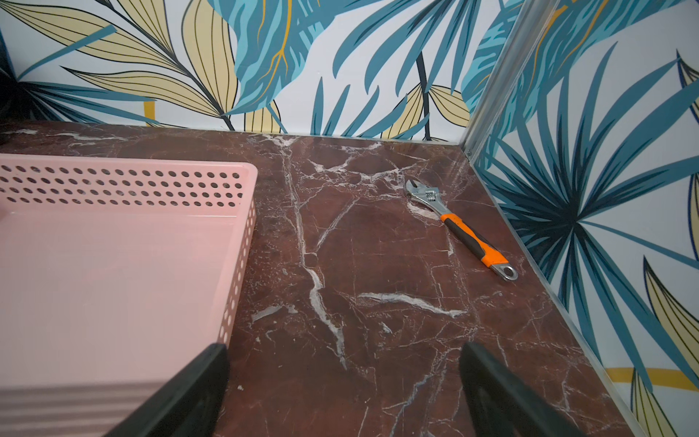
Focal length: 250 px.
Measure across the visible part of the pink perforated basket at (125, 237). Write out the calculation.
Real span ≈ 21.8 cm
Edge pixels: (128, 159), (128, 384)
Apparent span = 384 − 159 = 225 px
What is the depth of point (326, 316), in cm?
27.6
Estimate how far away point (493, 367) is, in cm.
7.7
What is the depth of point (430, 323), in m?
0.28
